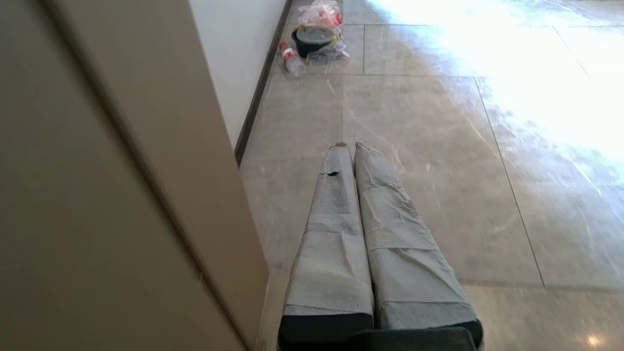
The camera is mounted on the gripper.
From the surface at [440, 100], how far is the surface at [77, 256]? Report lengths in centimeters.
around 121.2 centimeters
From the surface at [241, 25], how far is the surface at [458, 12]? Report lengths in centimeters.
around 111.0 centimeters
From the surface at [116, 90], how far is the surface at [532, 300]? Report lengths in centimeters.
around 84.3 centimeters
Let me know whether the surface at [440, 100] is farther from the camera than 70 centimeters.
yes
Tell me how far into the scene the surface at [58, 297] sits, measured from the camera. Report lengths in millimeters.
around 187 millimeters
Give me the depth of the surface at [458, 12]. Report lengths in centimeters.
around 167.7 centimeters
